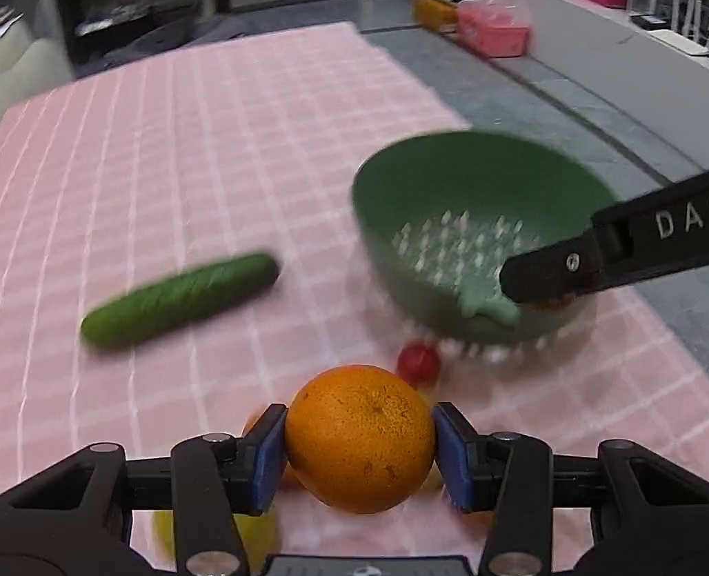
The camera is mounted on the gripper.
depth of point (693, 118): 1280 mm
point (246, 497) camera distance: 102 mm
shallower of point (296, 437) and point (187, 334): point (296, 437)
